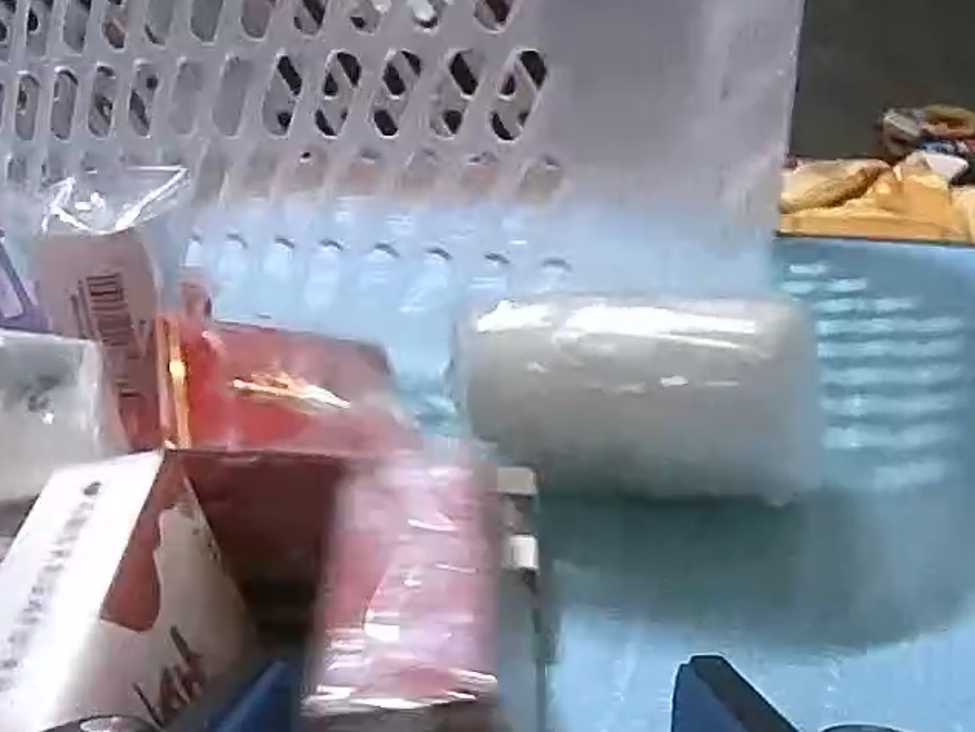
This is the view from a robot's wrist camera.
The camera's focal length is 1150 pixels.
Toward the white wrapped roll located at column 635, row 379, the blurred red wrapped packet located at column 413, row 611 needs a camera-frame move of 0.037 m to the right, 0.029 m up and 0.086 m forward.
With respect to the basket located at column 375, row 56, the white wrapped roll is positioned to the right in the frame.
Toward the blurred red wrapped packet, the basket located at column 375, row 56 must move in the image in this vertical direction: down.
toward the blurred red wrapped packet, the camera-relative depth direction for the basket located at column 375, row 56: closer
